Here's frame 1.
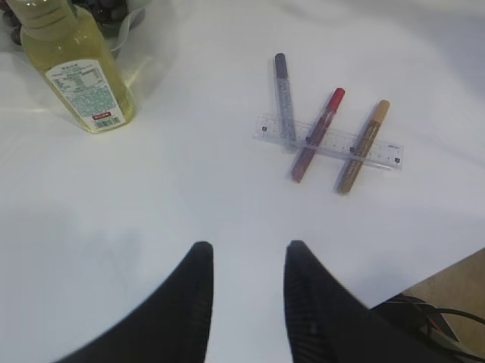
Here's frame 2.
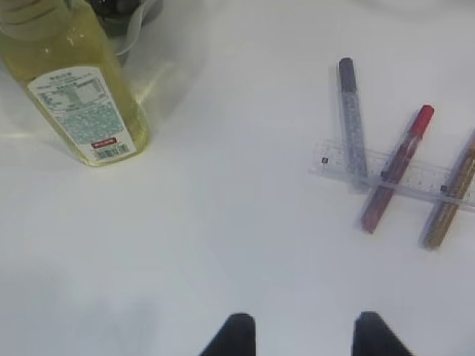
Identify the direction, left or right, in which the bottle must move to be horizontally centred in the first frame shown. right
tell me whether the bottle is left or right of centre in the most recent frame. left
